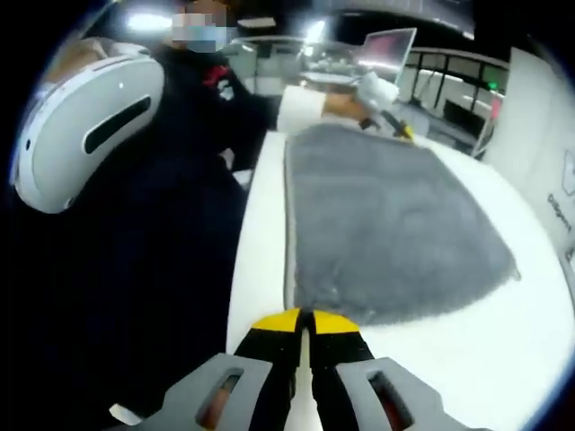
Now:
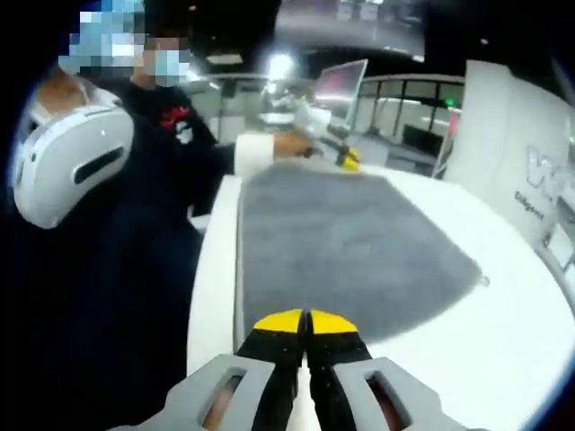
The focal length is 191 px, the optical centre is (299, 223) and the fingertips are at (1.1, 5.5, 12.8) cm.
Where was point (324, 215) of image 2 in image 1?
[375, 180]
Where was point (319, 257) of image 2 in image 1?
[372, 224]
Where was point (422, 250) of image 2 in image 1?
[468, 229]
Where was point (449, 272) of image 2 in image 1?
[489, 257]
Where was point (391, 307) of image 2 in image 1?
[434, 287]
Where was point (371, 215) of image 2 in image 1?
[420, 187]
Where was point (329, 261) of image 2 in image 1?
[381, 230]
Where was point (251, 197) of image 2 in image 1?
[300, 155]
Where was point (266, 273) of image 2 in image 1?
[320, 237]
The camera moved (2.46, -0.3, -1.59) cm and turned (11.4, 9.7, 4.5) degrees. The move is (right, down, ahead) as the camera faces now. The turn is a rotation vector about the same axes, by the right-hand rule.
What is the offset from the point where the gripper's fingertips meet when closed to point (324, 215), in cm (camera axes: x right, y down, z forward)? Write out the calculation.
In image 1: (375, 180)
Lens distortion: too large to triangulate
Estimated depth ≈ 27.1 cm
Right of the camera = (x − centre x) × depth ÷ focal length = (324 − 299) × 27.1 ÷ 191 = 3.5 cm
Down from the camera = (y − centre y) × depth ÷ focal length = (215 − 223) × 27.1 ÷ 191 = -1.1 cm
Offset = (right, down, depth) − fingertips = (3.5, -1.1, 27.1) − (1.1, 5.5, 12.8) = (2.4, -6.6, 14.3) cm
Between the fingers? no
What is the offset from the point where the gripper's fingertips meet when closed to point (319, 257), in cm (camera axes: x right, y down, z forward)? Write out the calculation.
In image 1: (372, 224)
Lens distortion: too large to triangulate
Estimated depth ≈ 20.1 cm
Right of the camera = (x − centre x) × depth ÷ focal length = (319 − 299) × 20.1 ÷ 191 = 2.1 cm
Down from the camera = (y − centre y) × depth ÷ focal length = (257 − 223) × 20.1 ÷ 191 = 3.6 cm
Offset = (right, down, depth) − fingertips = (2.1, 3.6, 20.1) − (1.1, 5.5, 12.8) = (1.0, -1.9, 7.3) cm
Between the fingers? no
